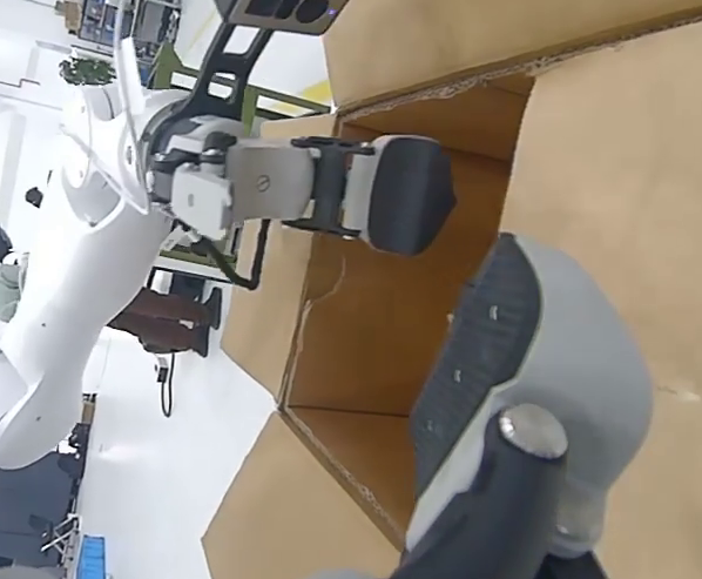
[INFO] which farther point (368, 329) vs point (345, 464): Point (368, 329).
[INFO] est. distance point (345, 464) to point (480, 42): 23.9 centimeters.
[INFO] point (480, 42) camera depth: 27.5 centimeters.
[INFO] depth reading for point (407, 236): 29.8 centimeters.
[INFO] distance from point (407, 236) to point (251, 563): 23.1 centimeters.
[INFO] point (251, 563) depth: 36.3 centimeters.
